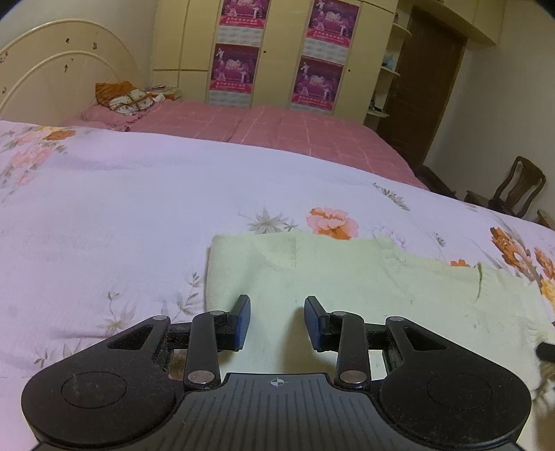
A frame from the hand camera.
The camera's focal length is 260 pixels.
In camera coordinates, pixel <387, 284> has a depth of 20.5 centimeters.
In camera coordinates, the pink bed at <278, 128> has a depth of 127.9 centimeters.
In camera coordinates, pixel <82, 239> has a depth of 17.4 centimeters.
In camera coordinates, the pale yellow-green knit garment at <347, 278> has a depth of 20.1 centimeters.
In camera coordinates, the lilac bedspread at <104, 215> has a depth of 20.1 centimeters.
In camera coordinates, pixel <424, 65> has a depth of 209.6 centimeters.
